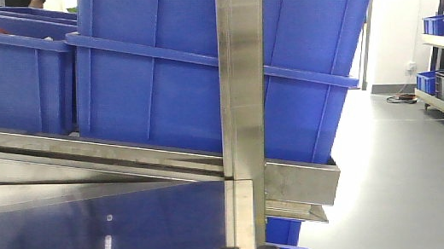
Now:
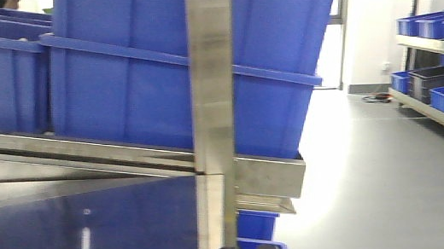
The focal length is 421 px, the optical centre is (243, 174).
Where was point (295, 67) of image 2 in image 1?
[329, 68]
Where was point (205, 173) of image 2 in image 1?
[233, 178]
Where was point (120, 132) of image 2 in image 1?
[147, 134]
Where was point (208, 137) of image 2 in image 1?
[237, 141]
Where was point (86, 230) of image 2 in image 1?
[109, 238]
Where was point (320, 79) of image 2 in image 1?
[355, 81]
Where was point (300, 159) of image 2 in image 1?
[333, 165]
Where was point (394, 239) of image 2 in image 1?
[422, 245]
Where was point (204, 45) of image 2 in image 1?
[233, 45]
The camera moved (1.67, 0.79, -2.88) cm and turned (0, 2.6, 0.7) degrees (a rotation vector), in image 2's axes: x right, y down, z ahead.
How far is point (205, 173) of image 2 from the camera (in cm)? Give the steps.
Same point in image 1: (233, 178)
Lens distortion: small
Corrected for the turn = (233, 178) rotated by (0, -2.6, -0.7) degrees = (214, 178)
Parallax in x = 214 − 205 = 9 px, too small to triangulate
Depth ≈ 69.1 cm
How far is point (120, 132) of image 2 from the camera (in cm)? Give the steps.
Same point in image 1: (147, 134)
Lens distortion: small
Corrected for the turn = (147, 134) rotated by (0, -2.6, -0.7) degrees = (126, 135)
Parallax in x = 126 − 120 = 6 px, too small to triangulate
Depth ≈ 76.0 cm
